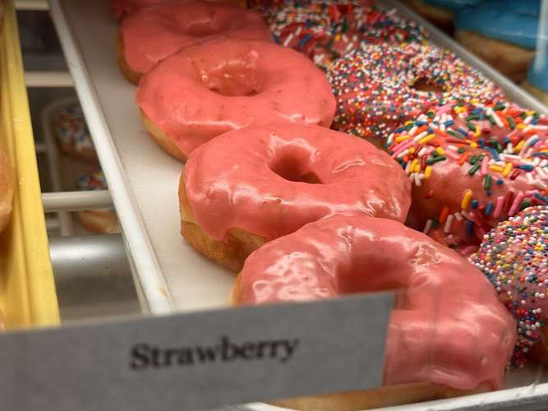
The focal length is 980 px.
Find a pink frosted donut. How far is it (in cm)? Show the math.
Position in the image: (423, 286)
Endpoints: (270, 242), (512, 348)
Apparent size = √((512 - 270)² + (348 - 242)²) = 264 px
Real size ≈ 8.8 cm
Depth = focal length × real size / apparent size = 980 × 8.8 / 264 = 32.7 cm
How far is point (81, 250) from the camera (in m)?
0.382
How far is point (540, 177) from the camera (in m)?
0.409
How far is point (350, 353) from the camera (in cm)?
27.0
